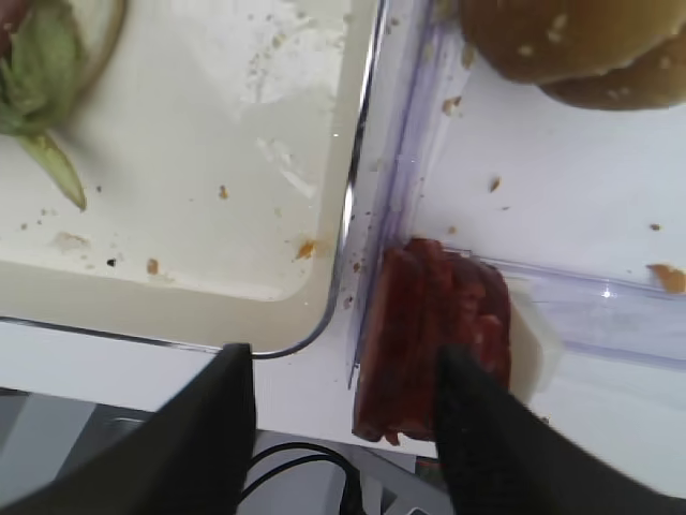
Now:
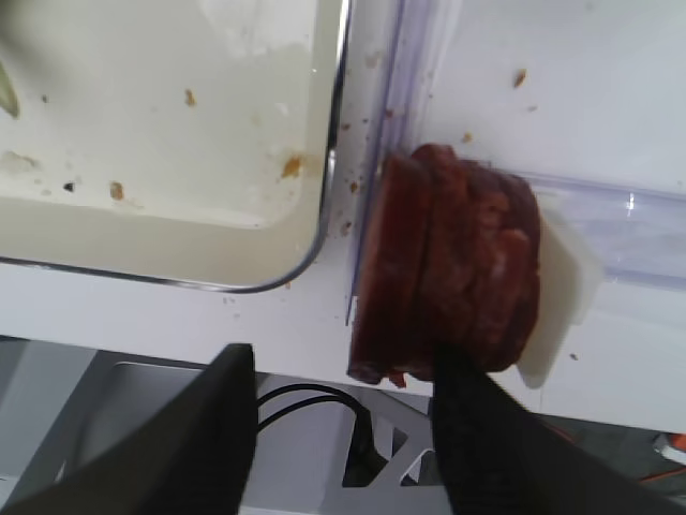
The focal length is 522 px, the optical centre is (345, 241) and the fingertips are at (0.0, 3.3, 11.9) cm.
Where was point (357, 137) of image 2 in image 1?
[360, 227]
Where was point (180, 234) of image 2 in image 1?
[205, 305]
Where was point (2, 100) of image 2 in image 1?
[73, 195]
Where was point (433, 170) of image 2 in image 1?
[425, 262]
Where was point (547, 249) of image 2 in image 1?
[516, 329]
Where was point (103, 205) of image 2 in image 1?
[139, 278]
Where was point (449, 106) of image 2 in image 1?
[437, 204]
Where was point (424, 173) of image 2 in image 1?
[418, 264]
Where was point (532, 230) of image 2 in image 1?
[503, 314]
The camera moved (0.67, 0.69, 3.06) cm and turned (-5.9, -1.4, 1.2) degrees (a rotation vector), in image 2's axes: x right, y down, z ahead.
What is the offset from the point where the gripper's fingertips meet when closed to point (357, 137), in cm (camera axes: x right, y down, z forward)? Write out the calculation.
Match in image 1: (360, 227)
Lens distortion: small
Without the rotation = (360, 227) rotated by (5.9, 1.4, -1.2) degrees = (372, 172)
Disparity in y = 172 − 137 = 35 px
Pixels from centre = 172 − 241 = -69 px
Depth = (focal length × move down − pixels from centre × move ahead) / disparity = (522 × 0.69 − (-69) × 3.06) / 35 = (360.18 − (-211.14)) / 35 = 571.32 / 35 = 16.3 cm
Right of the camera = (x − centre x) × depth / focal length = (357 − 345) × 16.3 / 522 = 0.4 cm
Down from the camera = (y − centre y) × depth / focal length = (137 − 241) × 16.3 / 522 = -3.2 cm
From the fingertips = (right, down, depth) − fingertips = (0.4, -3.2, 16.3) − (0.0, 3.3, 11.9) = (0.4, -6.5, 4.4) cm
Would closing now pinch that exact spot? no
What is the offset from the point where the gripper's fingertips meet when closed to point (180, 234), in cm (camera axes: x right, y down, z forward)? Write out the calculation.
Match in image 1: (205, 305)
Lens distortion: small
Without the rotation = (205, 305) rotated by (5.9, 1.4, -1.2) degrees = (220, 253)
Disparity in x = 220 − 180 = 40 px
Pixels from centre = 220 − 345 = -125 px
Depth = (focal length × move right − pixels from centre × move ahead) / disparity = (522 × 0.67 − (-125) × 3.06) / 40 = (349.74 − (-382.5)) / 40 = 732.24 / 40 = 18.3 cm
Right of the camera = (x − centre x) × depth / focal length = (180 − 345) × 18.3 / 522 = -5.8 cm
Down from the camera = (y − centre y) × depth / focal length = (234 − 241) × 18.3 / 522 = -0.2 cm
From the fingertips = (right, down, depth) − fingertips = (-5.8, -0.2, 18.3) − (0.0, 3.3, 11.9) = (-5.8, -3.5, 6.4) cm
Would closing now pinch that exact spot? no
